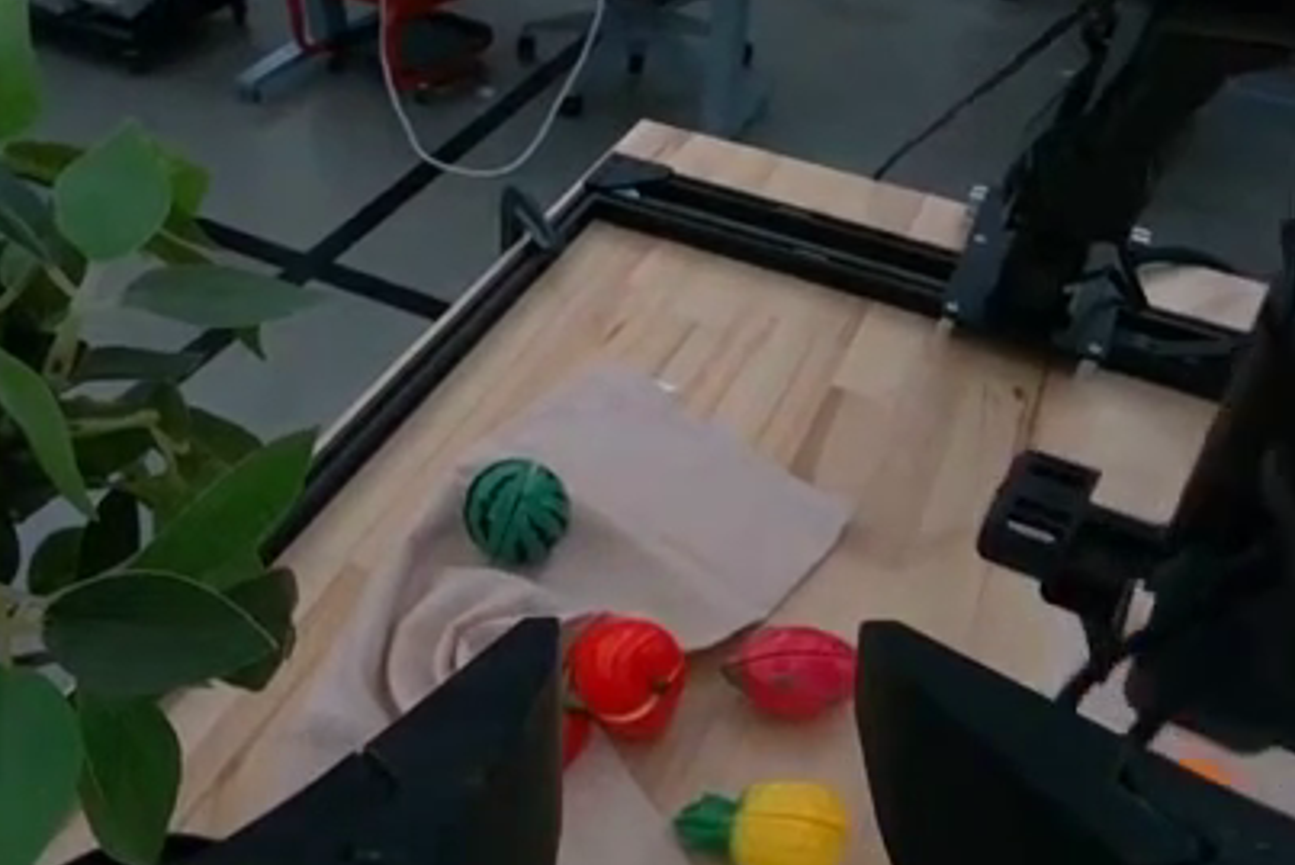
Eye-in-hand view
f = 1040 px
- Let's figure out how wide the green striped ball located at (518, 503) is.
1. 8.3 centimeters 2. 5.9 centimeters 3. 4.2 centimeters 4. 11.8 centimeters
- 2
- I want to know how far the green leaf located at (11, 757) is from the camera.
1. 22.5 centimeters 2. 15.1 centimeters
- 2
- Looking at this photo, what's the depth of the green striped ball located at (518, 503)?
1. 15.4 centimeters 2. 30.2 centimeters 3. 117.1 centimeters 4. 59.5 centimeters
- 4
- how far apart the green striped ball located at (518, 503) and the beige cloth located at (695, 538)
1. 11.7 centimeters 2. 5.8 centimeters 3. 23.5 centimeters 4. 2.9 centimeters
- 1
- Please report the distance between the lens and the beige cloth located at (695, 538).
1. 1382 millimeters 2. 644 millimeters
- 2
